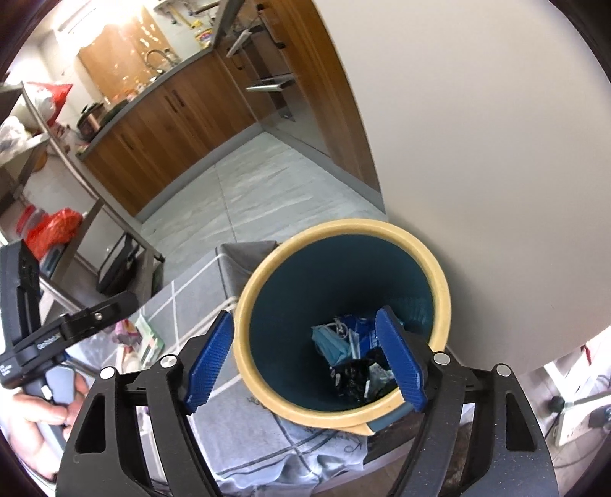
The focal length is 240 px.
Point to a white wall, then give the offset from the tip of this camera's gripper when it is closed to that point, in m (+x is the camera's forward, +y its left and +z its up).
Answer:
[496, 152], offset (-0.026, -0.120, 0.100)

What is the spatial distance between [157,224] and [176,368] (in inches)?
63.64

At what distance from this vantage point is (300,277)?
0.36 meters

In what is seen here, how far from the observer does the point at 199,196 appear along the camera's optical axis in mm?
1291

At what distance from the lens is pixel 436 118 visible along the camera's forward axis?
135 millimetres

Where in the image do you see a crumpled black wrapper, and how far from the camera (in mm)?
[354,376], 316 mm

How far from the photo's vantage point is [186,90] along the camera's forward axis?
1.12m

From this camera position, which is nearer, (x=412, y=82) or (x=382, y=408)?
(x=412, y=82)

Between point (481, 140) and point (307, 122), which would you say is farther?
point (307, 122)

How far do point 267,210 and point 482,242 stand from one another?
800 millimetres

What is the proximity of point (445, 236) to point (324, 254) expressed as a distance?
17.9cm

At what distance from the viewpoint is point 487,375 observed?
6.1cm

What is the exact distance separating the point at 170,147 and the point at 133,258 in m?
0.90

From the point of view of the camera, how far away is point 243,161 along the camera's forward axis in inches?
52.40

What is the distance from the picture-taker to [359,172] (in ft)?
1.96

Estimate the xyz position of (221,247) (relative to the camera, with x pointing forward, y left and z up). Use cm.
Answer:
(45.7, 17.3, 0.9)

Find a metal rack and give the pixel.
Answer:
(57,152)

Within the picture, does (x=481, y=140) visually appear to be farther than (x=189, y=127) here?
No

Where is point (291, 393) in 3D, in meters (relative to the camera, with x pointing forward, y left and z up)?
(0.246, 0.018, -0.171)

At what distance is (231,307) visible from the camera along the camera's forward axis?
1.137 feet
